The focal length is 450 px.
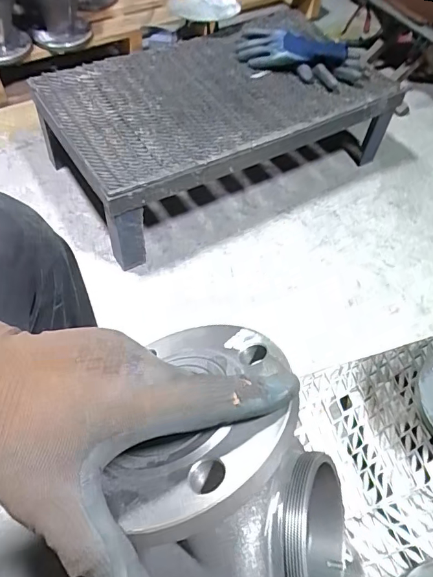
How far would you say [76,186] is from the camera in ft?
3.26

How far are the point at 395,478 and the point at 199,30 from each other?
3.553 ft

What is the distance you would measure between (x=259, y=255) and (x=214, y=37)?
0.58m

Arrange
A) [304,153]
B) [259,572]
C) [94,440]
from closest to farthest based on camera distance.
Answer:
[94,440] < [259,572] < [304,153]

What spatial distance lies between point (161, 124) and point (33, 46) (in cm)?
47.7

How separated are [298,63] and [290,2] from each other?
66.5cm

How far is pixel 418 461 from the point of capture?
21.25 inches

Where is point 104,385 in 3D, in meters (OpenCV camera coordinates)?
(-0.052, 0.045, 0.207)

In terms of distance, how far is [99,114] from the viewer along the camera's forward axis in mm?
864

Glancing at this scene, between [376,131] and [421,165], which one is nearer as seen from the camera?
[376,131]

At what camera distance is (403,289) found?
917mm

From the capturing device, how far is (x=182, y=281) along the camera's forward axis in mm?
904

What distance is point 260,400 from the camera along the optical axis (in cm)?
23.1

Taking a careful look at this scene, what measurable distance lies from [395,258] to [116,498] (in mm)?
865

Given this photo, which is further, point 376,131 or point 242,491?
point 376,131

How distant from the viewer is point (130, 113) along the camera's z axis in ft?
2.85

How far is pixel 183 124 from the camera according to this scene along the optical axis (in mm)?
860

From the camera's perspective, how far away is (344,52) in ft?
3.23

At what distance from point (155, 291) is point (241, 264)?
185mm

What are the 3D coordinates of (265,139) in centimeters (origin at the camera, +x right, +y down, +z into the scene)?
(9.3, -28.4, 84.9)

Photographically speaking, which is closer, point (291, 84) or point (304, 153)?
point (291, 84)

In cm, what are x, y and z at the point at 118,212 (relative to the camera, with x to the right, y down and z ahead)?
(-16.6, -13.0, 75.7)

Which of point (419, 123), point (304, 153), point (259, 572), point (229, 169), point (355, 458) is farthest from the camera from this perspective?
point (419, 123)
